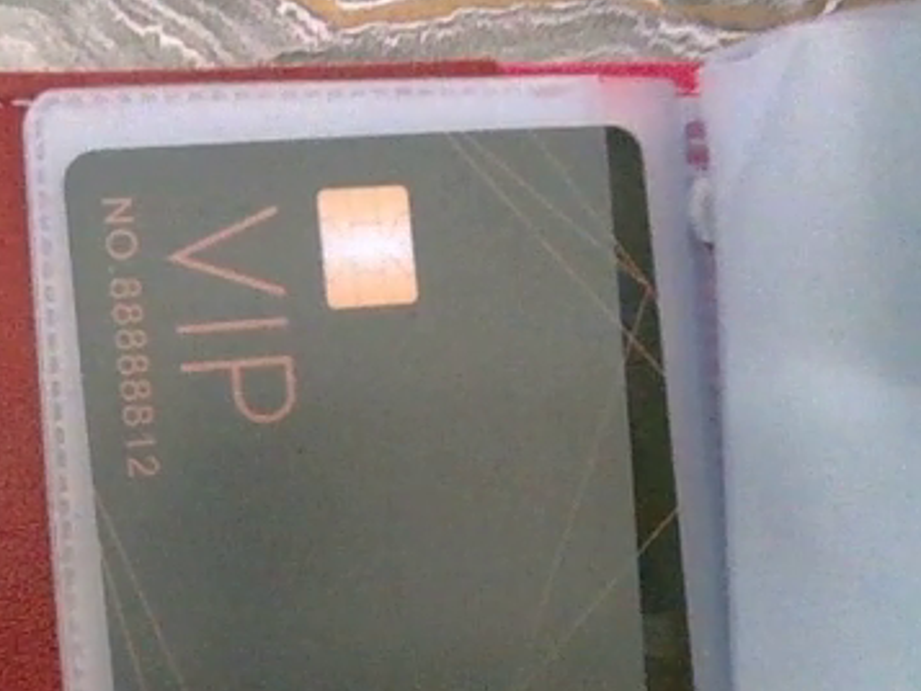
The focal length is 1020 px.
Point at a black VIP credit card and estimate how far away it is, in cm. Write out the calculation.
Pixel: (377, 388)
Opposite edges: (110, 626), (680, 569)
Size in the image = √((680 − 110)² + (626 − 569)²) = 573 px
Actual size ≈ 5.3 cm
Depth = focal length × actual size ÷ size in the image = 1020 × 5.3 ÷ 573 = 9.4 cm
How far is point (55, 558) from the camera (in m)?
0.09
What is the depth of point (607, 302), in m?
0.10
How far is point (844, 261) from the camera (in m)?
0.10
